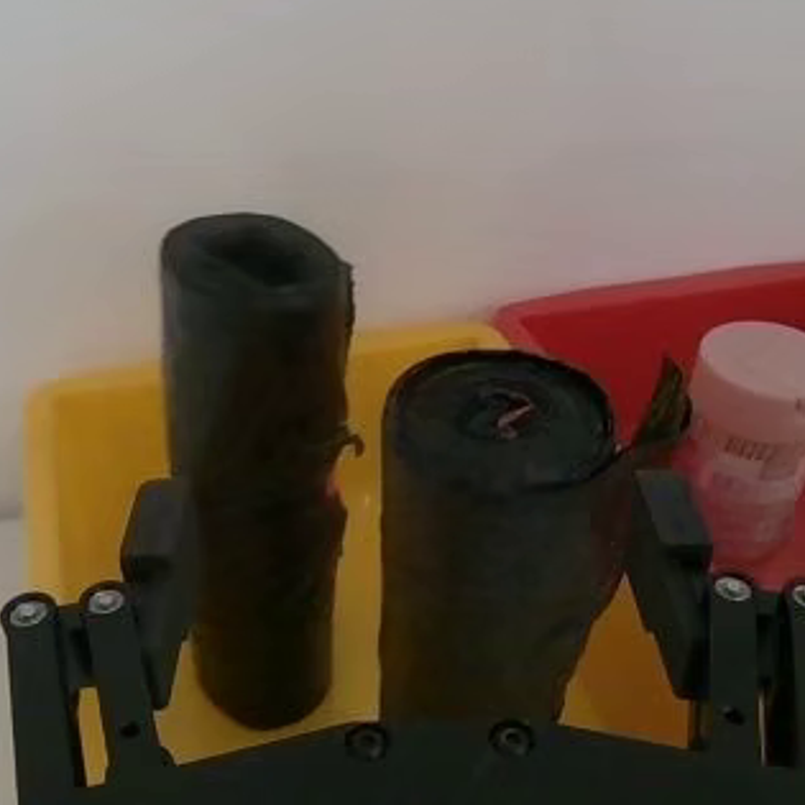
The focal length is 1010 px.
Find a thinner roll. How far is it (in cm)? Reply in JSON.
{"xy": [259, 292], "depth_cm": 24.7}
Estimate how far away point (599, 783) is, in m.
0.113
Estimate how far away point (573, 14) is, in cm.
36.5
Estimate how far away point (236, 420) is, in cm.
25.6
